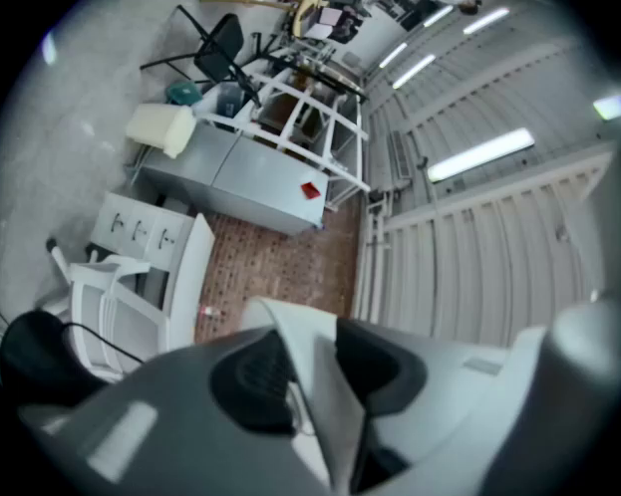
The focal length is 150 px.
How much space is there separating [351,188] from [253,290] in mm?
1462

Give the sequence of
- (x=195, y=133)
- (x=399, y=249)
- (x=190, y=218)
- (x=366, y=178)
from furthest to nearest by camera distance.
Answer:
(x=366, y=178), (x=399, y=249), (x=195, y=133), (x=190, y=218)

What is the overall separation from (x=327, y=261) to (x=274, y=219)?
89.3 centimetres

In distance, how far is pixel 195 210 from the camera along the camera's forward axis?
1.29m

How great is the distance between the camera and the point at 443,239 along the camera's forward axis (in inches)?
53.40

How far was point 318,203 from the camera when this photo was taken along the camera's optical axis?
120.1 centimetres

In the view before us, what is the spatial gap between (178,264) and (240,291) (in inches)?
31.19

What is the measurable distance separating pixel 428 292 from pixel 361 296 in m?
0.79

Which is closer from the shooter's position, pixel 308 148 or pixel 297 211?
pixel 297 211

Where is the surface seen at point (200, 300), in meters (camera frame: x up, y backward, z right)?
(-0.488, -1.194, -1.023)

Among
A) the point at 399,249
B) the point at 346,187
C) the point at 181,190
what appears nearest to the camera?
the point at 181,190

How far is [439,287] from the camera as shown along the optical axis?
128.9 centimetres

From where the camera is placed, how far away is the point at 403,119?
1949mm

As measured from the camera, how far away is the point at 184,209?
48.21 inches

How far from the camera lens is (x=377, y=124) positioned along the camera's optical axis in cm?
250.6

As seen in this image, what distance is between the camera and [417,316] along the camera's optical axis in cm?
140.9

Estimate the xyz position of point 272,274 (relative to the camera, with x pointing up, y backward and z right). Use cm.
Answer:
(-27.7, -154.2, -39.7)

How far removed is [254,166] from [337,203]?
110.7 centimetres

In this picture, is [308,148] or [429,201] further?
[308,148]

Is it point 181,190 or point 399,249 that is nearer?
point 181,190

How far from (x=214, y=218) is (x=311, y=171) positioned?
1.04 metres

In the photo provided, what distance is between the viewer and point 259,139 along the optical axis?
5.262ft

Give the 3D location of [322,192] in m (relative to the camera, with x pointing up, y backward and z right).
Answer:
(0.473, -1.235, 0.101)
